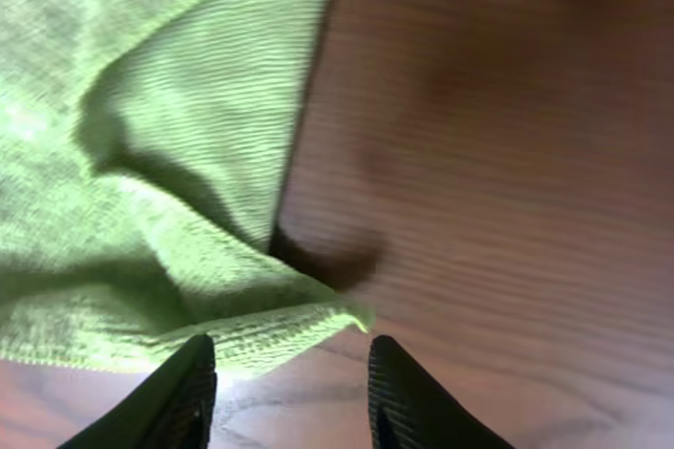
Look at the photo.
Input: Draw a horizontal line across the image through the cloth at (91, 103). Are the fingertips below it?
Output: Yes.
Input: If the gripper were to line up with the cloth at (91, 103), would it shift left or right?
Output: I'm going with left.
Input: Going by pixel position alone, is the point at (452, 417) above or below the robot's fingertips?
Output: The point at (452, 417) appears below the robot's fingertips in the 2D image.
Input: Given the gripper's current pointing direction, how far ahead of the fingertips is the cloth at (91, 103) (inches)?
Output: 3.8 in or so.
